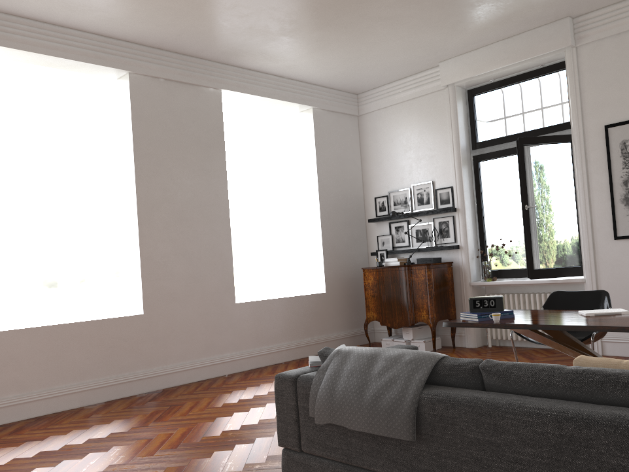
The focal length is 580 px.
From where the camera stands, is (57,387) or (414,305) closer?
(57,387)

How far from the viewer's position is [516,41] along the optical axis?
7.29 meters

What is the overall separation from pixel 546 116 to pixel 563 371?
5786 millimetres

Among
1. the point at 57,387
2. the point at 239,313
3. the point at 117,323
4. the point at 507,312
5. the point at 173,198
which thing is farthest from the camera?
the point at 239,313

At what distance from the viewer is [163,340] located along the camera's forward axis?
6.72 m

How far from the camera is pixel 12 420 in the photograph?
5.55 m

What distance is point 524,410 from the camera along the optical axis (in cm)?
238

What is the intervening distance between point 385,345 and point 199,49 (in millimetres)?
4718

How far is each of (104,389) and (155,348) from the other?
0.71 metres

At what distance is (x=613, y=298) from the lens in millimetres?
6623

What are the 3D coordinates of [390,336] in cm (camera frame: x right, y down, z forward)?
(117, 154, 882)

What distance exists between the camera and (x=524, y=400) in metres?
2.44

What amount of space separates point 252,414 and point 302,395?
1972 mm

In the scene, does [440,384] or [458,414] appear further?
[440,384]

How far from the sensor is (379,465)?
294 centimetres

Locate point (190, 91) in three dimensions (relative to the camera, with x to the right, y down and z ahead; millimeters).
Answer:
(-1543, -1794, 7277)

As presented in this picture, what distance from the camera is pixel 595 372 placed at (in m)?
2.35

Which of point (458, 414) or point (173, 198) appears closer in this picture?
point (458, 414)

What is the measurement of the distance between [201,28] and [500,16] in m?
3.41

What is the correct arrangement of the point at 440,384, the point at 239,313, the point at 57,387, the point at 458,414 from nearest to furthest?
the point at 458,414 < the point at 440,384 < the point at 57,387 < the point at 239,313

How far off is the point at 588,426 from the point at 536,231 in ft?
17.2

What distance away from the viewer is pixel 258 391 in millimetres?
6129

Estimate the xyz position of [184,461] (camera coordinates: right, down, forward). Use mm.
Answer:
(-900, 1562, 4000)
